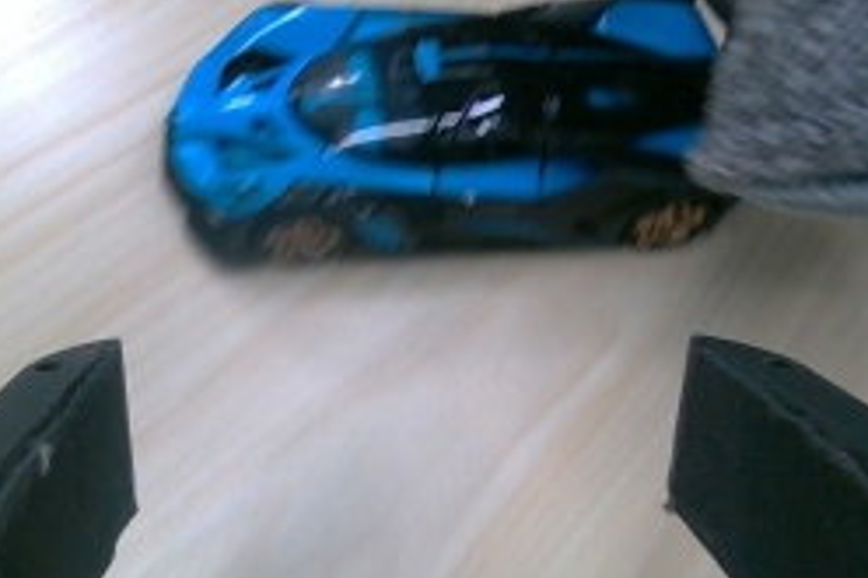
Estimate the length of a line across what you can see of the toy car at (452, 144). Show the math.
True size ≈ 5.8 cm
Endpoints: (447, 11), (456, 245)
Apparent size = √((456 - 447)² + (245 - 11)²) = 234 px
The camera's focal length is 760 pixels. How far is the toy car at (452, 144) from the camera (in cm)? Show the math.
Distance from the camera = focal length × true size / apparent size = 760 × 5.8 / 234 = 18.8 cm
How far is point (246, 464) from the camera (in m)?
0.163
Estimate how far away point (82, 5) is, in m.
0.227
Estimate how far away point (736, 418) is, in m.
0.076
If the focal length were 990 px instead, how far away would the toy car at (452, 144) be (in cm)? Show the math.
Distance from the camera = focal length × true size / apparent size = 990 × 5.8 / 234 = 24.5 cm
